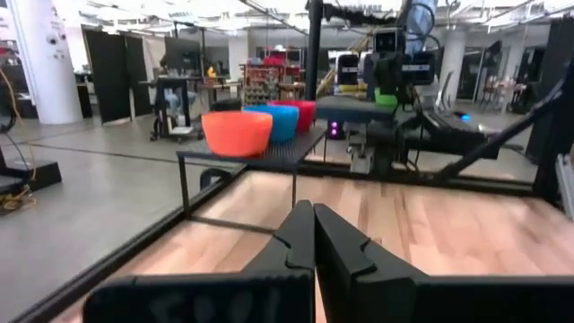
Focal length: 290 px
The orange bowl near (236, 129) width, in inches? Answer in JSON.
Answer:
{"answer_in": 4.4}
